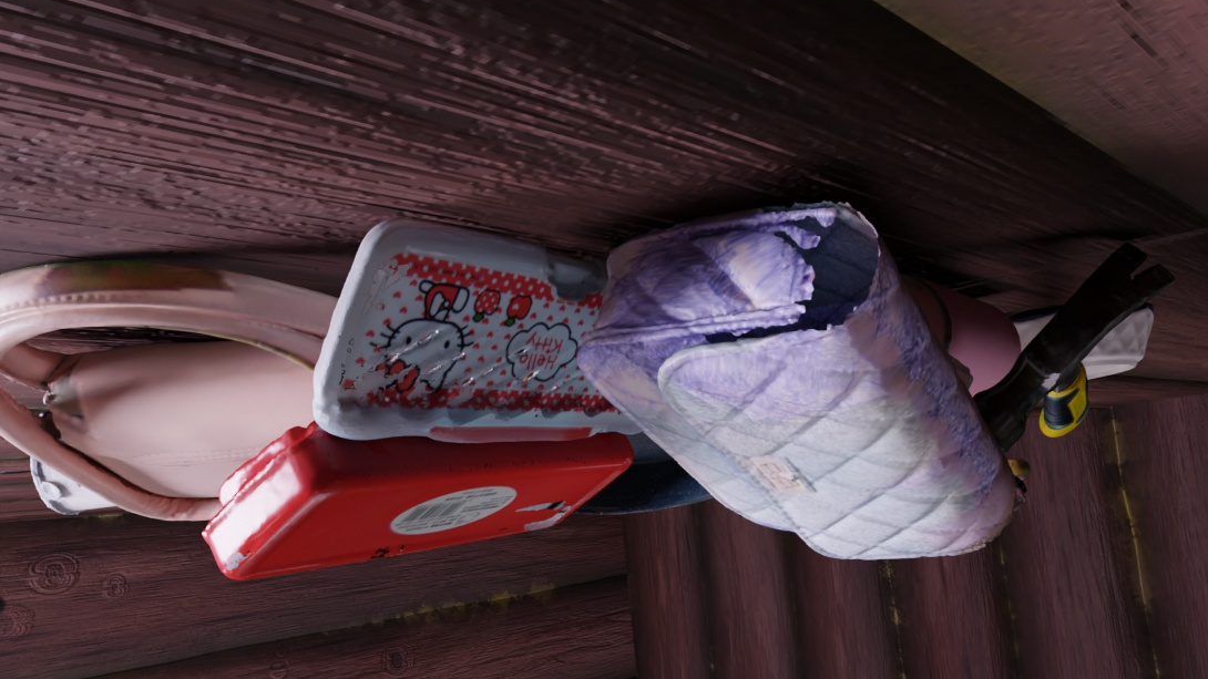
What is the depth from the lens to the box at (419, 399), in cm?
42.9
